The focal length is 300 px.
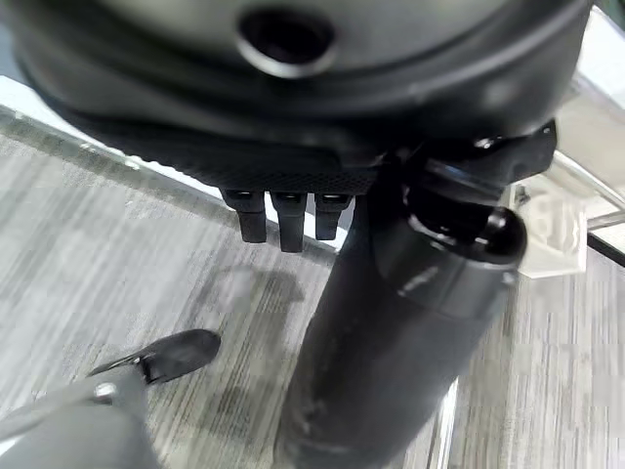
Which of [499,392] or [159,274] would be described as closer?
[159,274]

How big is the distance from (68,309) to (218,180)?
0.630 m

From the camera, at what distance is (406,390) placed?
0.082 m

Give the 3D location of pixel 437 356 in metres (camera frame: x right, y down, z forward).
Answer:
(0.028, 0.028, 0.075)

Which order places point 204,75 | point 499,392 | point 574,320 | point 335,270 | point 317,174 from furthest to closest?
point 574,320 > point 499,392 > point 335,270 > point 317,174 > point 204,75

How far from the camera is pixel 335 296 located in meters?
0.088

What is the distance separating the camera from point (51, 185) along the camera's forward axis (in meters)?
0.553

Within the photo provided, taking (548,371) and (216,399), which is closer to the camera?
(216,399)

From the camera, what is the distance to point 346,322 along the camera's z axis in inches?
3.29

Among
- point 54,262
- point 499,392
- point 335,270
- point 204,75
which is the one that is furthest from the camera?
point 499,392

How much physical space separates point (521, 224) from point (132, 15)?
3.22 inches

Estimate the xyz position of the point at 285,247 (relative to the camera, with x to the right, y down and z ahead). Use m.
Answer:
(-0.031, 0.001, 0.221)

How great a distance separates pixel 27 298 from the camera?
506 mm

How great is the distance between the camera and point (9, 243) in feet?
1.691

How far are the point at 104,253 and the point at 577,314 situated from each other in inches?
47.61

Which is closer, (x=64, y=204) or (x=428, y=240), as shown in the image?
(x=428, y=240)

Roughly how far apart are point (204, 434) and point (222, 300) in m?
0.237

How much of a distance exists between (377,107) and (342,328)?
0.193 feet

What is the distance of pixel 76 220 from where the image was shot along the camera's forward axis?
55.2 centimetres

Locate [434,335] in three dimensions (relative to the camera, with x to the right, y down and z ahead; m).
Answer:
(0.026, 0.022, 0.071)

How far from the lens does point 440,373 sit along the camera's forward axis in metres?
0.079

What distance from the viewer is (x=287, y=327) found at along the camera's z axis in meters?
0.608

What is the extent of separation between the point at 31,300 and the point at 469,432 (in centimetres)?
89.6
